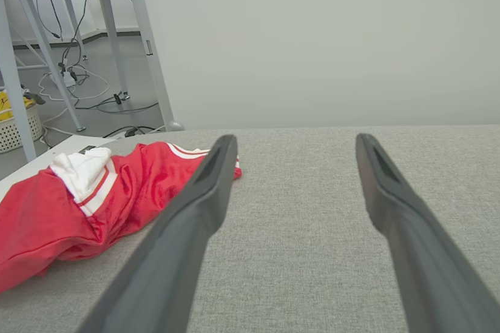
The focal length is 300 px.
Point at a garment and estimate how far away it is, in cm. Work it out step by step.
Pixel: (88, 201)
Edge pixels: (34, 176), (83, 257)
Apparent size = √((83 − 34)² + (257 − 176)²) = 95 px
Real size ≈ 8.2 cm
Distance from the camera = focal length × real size ÷ apparent size = 300 × 8.2 ÷ 95 = 25.9 cm
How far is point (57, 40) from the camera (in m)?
2.52
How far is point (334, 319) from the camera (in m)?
0.22
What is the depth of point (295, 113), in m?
0.73
